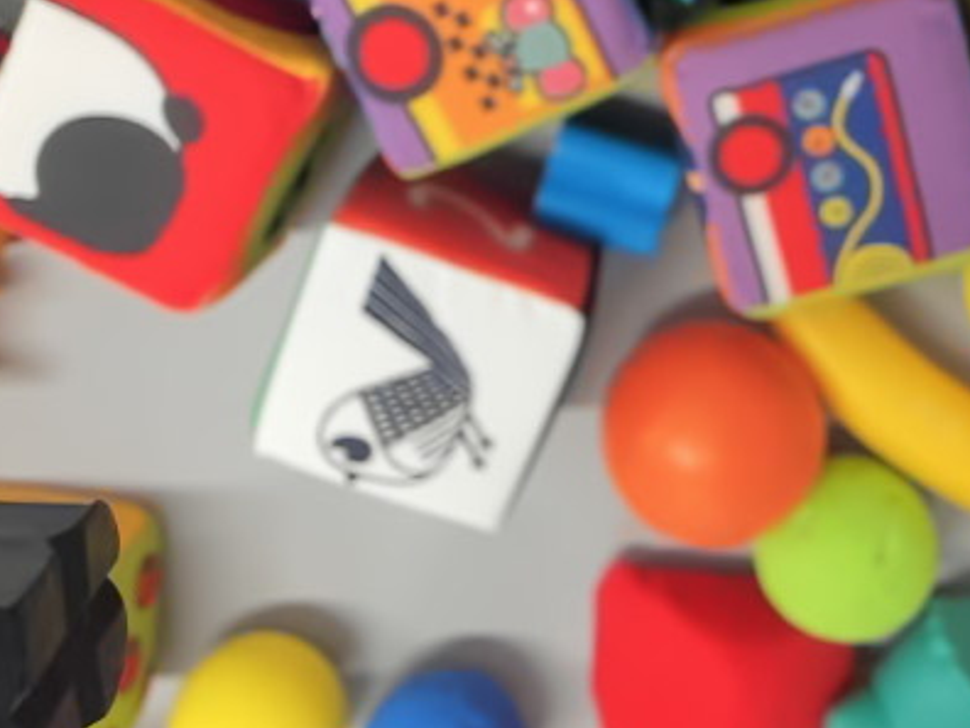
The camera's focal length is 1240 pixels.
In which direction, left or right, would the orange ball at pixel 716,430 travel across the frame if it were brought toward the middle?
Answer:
Left
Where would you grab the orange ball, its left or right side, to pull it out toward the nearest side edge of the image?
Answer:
Right
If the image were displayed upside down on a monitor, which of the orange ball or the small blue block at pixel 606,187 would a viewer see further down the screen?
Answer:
The small blue block
